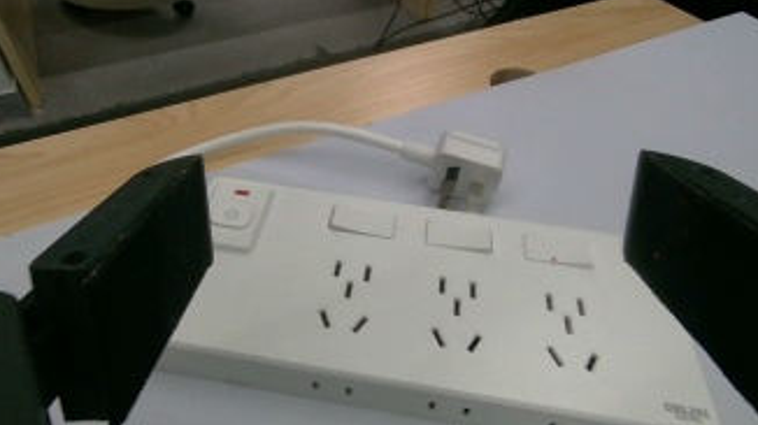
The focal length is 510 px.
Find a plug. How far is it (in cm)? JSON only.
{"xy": [470, 156], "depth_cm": 25.5}
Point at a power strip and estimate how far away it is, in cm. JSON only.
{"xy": [447, 317], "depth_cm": 19.9}
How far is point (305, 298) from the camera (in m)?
0.202
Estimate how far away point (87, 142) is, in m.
0.329
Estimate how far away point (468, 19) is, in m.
1.746
